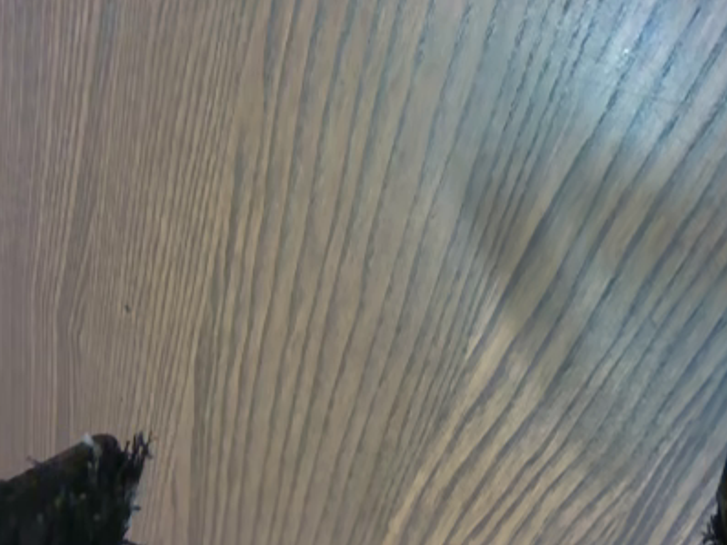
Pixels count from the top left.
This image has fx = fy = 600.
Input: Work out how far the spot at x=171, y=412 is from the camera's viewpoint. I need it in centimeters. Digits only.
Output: 32.1
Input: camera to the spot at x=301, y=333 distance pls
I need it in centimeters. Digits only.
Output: 25.4
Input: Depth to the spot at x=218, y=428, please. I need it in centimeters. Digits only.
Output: 30.3
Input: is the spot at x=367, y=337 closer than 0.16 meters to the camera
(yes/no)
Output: No.
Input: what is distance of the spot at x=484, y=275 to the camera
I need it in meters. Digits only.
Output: 0.199
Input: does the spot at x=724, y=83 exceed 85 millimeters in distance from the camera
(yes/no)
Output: Yes.
